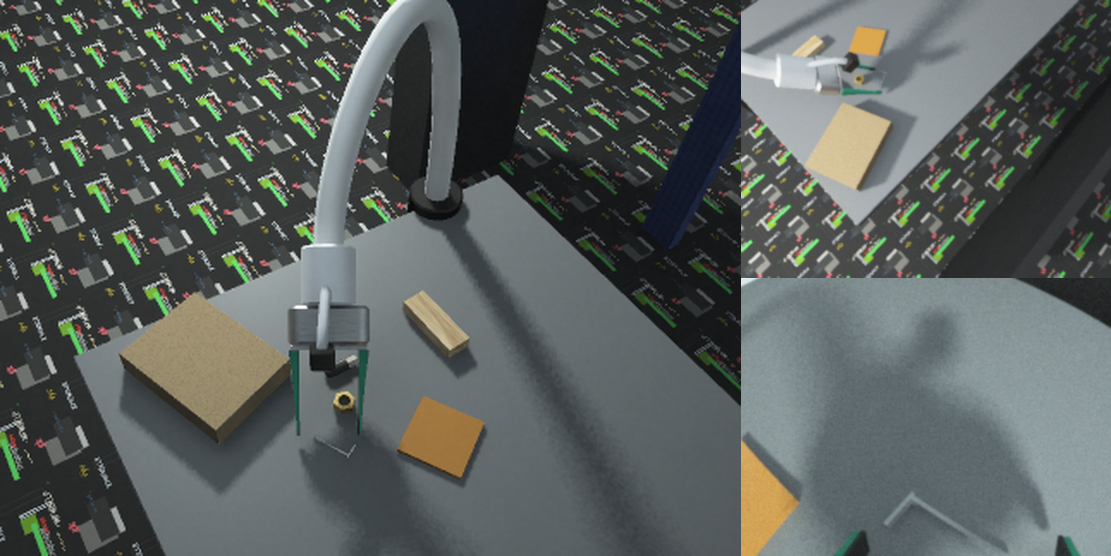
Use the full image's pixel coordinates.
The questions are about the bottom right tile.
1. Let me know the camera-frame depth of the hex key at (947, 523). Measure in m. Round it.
0.11 meters
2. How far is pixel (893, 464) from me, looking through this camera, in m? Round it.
0.14 meters
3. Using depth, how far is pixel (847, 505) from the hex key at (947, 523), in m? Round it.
0.05 meters
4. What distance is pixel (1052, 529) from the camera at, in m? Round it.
0.10 meters
